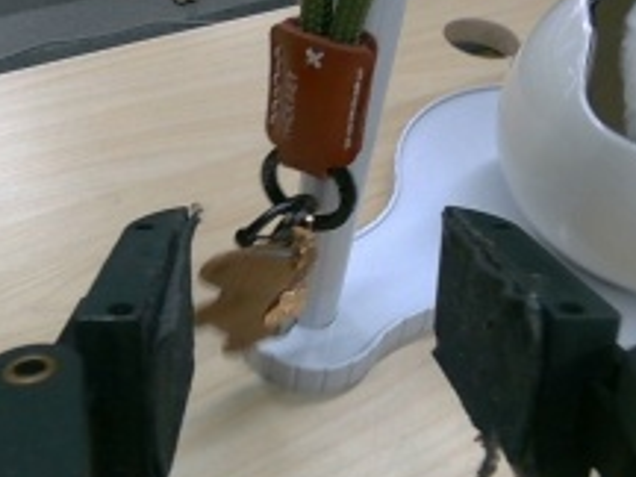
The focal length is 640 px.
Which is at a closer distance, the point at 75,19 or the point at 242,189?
the point at 242,189

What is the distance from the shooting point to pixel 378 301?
0.248 meters

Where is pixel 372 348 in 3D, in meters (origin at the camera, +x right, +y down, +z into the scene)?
(0.019, 0.040, 0.236)

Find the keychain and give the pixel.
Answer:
(290, 225)

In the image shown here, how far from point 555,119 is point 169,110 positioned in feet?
0.647

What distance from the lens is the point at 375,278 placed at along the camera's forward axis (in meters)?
0.255

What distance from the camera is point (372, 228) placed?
27.3cm

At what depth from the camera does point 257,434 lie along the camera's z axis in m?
0.221

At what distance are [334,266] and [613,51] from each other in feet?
0.373

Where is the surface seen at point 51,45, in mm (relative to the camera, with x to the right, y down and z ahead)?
(-631, -456, 1446)

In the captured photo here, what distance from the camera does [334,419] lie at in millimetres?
229

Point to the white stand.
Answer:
[348,345]

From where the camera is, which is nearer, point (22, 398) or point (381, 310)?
point (22, 398)

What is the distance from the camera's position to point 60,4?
1.570 meters

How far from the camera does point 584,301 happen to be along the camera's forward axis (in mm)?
77

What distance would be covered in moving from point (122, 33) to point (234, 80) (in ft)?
4.231

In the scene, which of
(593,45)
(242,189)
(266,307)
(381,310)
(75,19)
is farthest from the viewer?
(75,19)

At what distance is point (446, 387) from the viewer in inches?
9.56
